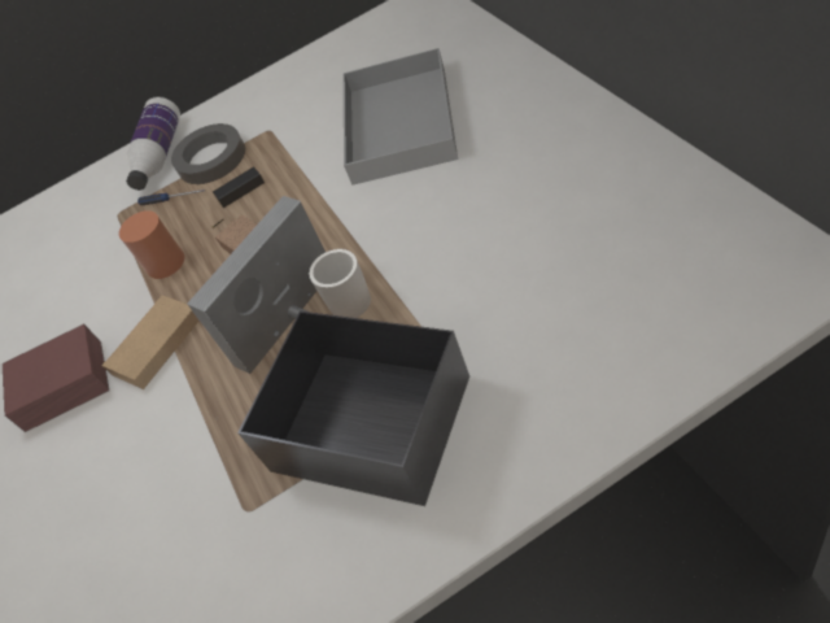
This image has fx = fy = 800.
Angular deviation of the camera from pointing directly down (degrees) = 41
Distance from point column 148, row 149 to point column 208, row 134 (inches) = 3.8
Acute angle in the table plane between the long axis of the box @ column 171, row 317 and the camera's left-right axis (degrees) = 60
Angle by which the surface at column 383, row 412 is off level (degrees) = 0
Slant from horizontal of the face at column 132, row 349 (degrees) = 0
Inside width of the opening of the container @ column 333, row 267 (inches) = 2.0
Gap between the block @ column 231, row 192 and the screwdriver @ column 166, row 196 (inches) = 1.1
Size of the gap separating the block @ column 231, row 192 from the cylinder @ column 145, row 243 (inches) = 3.5
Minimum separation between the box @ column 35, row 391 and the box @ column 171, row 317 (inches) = 0.2
